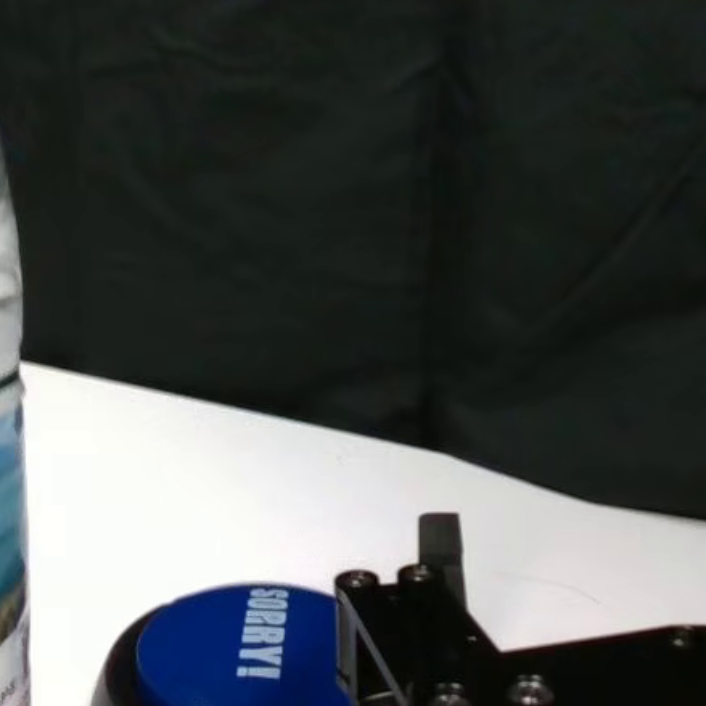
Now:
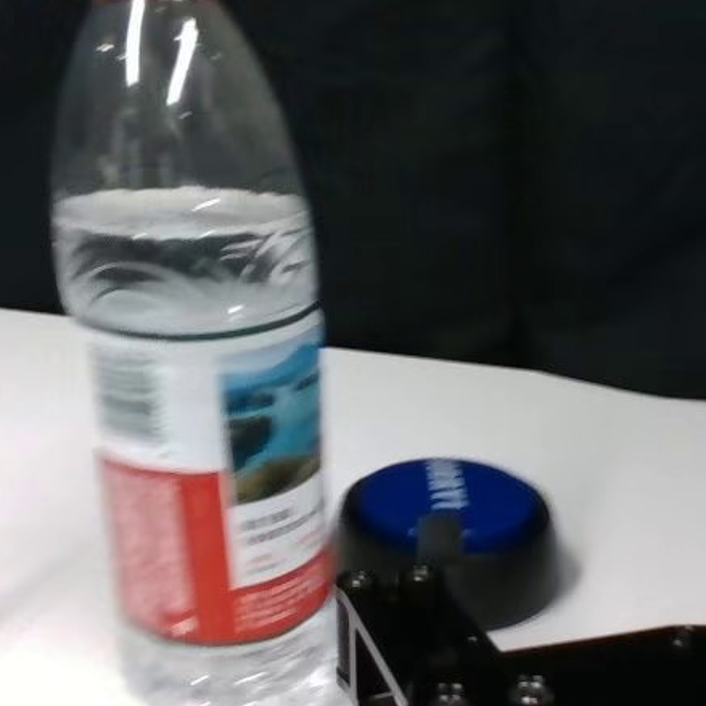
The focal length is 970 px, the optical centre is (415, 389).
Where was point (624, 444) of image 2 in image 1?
[537, 563]
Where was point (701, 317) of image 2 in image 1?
[644, 411]
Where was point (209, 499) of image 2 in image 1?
out of view
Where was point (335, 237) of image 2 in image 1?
[219, 271]
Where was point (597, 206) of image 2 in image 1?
[530, 266]
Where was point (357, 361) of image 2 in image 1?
[234, 422]
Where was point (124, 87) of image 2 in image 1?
out of view
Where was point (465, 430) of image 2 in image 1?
[343, 526]
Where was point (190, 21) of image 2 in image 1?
out of view
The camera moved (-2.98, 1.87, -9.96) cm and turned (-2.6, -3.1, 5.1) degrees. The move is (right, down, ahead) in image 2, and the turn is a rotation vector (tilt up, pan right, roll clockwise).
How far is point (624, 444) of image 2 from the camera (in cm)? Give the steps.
In image 1: (537, 563)
Lens distortion: small
Corrected for the turn = (537, 563) rotated by (2.6, 3.1, -5.1) degrees = (603, 505)
Disparity in y = 505 - 444 = 61 px
Pixels from centre = 505 - 389 = 116 px
Depth = (focal length · move down - pixels from centre · move ahead) / disparity = (970 · 1.87 - 116 · (-9.96)) / 61 = (1813.9 - (-1155.36)) / 61 = 2969.26 / 61 = 48.7 cm
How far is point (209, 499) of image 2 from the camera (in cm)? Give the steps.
In image 1: out of view, so can't triangulate
Depth by eye ≈ 24.7 cm
